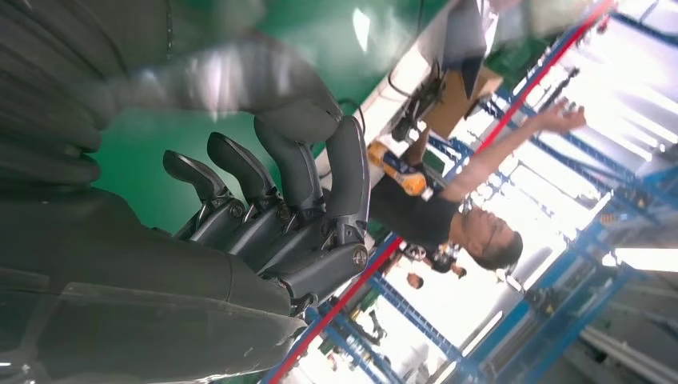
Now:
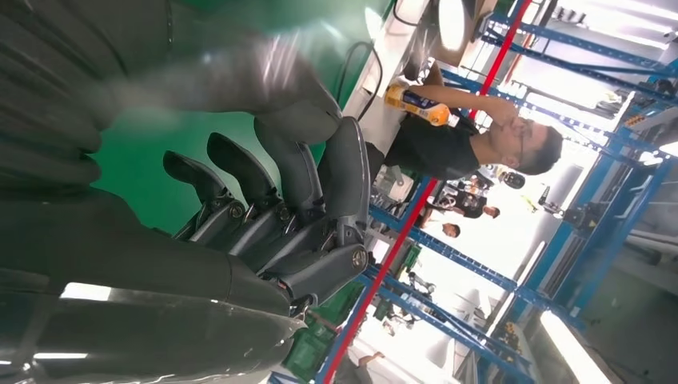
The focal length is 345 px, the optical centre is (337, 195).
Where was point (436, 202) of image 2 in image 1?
[407, 249]
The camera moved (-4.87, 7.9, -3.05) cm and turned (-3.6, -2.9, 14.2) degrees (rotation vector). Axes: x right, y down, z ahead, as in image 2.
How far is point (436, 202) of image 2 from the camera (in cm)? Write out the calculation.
Match in image 1: (407, 249)
Lens distortion: small
Without the rotation = (407, 249) rotated by (3.6, 2.9, -14.2) degrees = (433, 207)
Disparity in y = 207 - 202 = 5 px, too small to triangulate
Estimated depth ≈ 486.5 cm
